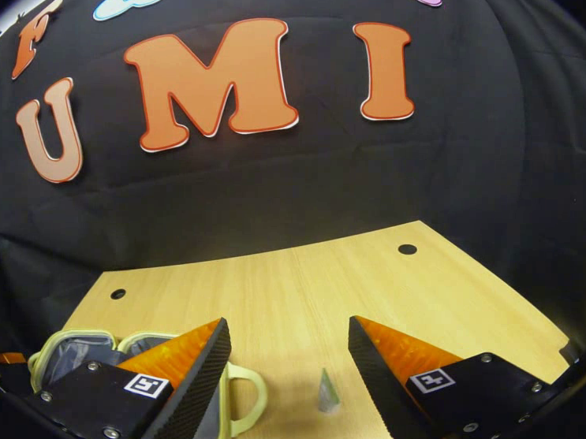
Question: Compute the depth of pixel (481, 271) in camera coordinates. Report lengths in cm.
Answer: roughly 50.3 centimeters

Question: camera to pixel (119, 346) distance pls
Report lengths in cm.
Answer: roughly 33.5 centimeters

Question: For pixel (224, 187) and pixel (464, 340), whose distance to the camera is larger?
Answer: pixel (224, 187)

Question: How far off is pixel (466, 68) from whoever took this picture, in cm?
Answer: roughly 50.0 centimeters

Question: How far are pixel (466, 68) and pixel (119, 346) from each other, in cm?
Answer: roughly 117.7 centimeters

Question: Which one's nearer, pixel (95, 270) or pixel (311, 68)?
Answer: pixel (311, 68)

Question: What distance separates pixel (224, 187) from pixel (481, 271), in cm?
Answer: roughly 69.4 centimeters

